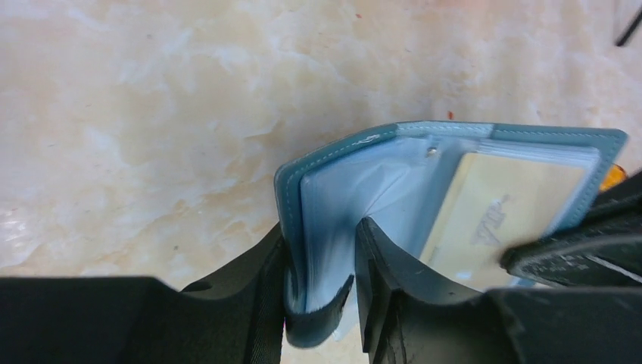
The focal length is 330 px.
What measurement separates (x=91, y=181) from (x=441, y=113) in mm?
249

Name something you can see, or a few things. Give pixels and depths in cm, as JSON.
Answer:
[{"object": "pale card", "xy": [500, 216], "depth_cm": 15.8}]

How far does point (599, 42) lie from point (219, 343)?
0.465m

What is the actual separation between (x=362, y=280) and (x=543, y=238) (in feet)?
0.363

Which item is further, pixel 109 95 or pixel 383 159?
pixel 109 95

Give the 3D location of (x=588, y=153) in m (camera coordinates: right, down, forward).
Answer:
(0.112, -0.012, 0.139)

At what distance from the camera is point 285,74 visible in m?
0.219

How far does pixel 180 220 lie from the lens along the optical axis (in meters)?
0.197

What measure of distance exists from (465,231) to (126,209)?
186 mm

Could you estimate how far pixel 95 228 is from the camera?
181mm

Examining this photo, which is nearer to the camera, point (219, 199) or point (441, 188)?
point (441, 188)

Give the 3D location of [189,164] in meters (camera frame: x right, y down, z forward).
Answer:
(-0.083, -0.010, 0.198)

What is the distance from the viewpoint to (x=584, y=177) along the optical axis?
145 mm

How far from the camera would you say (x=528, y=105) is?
30.9 cm

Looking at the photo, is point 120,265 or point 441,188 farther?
point 120,265

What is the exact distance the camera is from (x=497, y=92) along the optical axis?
293 millimetres

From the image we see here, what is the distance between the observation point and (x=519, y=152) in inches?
5.46

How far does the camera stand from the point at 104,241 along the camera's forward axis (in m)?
0.183
